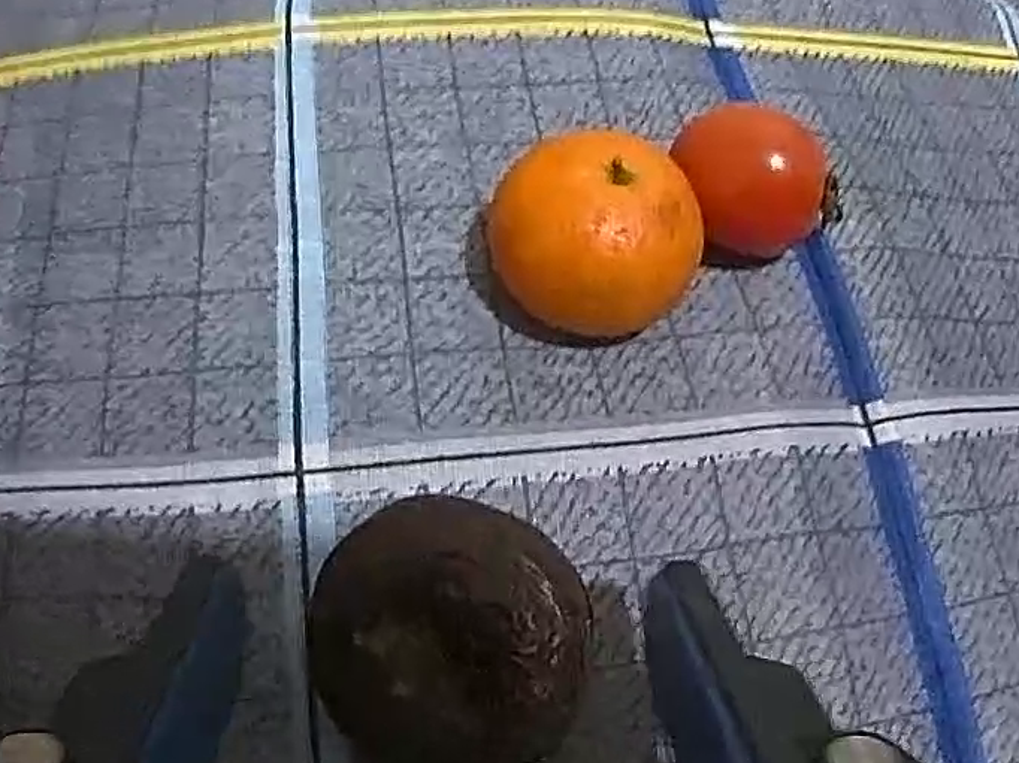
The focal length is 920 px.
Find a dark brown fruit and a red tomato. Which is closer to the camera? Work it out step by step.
Dark brown fruit: at (448, 623), depth ≈ 11.0 cm
Red tomato: at (764, 185), depth ≈ 15.8 cm
Comparison: 11.0 < 15.8
Closer to the camera: dark brown fruit
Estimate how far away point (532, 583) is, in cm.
11.2
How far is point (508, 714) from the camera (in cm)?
10.8
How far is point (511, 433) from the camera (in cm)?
15.4
